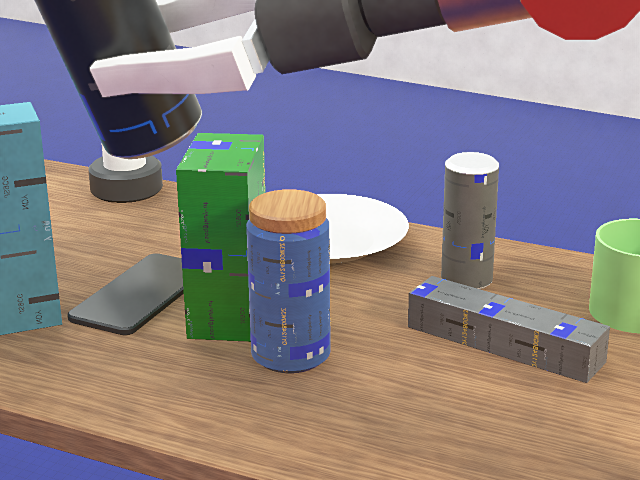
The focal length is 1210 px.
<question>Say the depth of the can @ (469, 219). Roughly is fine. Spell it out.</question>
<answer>One thousand one hundred ninety-four millimetres</answer>
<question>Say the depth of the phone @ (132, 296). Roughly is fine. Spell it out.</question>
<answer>One thousand two hundred ten millimetres</answer>
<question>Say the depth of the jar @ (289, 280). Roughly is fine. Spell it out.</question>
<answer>One thousand forty-three millimetres</answer>
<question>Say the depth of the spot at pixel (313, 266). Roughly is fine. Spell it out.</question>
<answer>One thousand forty-five millimetres</answer>
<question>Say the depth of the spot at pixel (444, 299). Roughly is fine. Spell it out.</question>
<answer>One thousand one hundred thirty-three millimetres</answer>
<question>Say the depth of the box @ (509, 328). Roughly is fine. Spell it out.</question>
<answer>One thousand ninety-four millimetres</answer>
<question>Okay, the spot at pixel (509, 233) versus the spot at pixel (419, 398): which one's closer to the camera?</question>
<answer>The spot at pixel (419, 398)</answer>
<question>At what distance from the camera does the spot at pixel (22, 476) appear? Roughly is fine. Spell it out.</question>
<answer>Two thousand five hundred ten millimetres</answer>
